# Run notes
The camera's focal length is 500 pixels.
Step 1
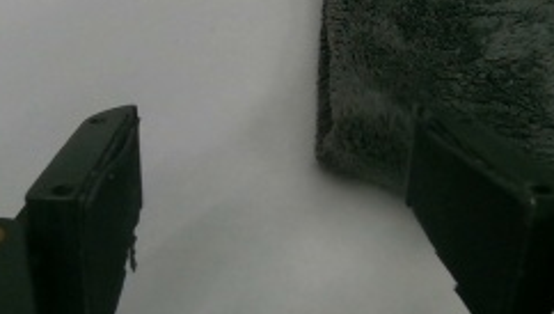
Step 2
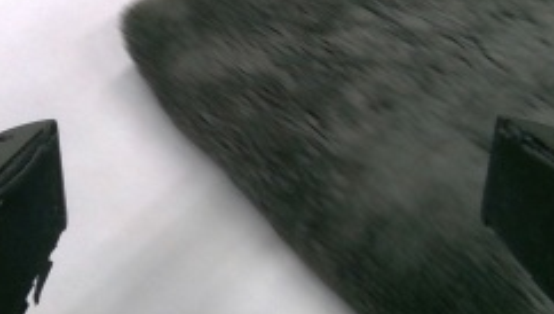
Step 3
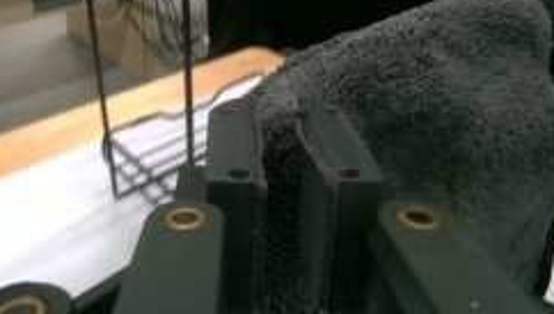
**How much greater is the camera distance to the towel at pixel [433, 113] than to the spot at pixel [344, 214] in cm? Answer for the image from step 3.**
Roughly 4.7 cm

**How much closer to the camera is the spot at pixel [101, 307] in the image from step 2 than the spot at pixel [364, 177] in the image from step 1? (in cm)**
2.2 cm

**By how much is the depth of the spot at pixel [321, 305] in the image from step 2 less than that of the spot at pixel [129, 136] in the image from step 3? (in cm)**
33.4 cm

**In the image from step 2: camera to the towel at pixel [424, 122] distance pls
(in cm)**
Roughly 16.4 cm

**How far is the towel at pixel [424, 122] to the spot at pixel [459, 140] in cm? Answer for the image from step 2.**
Roughly 1.2 cm

